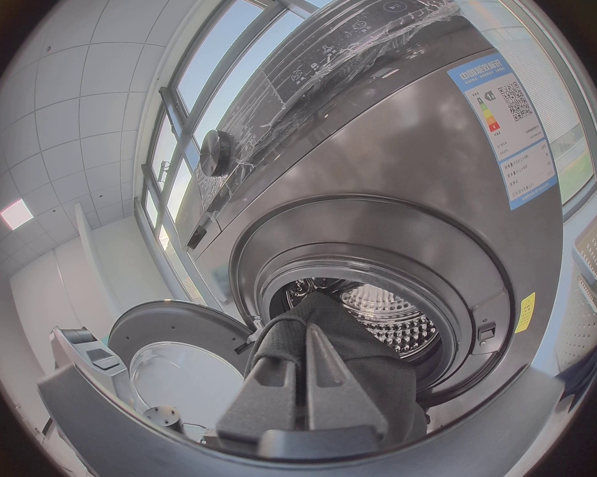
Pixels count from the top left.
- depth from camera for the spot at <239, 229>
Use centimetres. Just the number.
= 22.1
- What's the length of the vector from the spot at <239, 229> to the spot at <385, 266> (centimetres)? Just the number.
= 18.5
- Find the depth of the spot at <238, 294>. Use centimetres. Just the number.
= 31.5
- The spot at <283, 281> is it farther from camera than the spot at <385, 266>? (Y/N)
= Y.
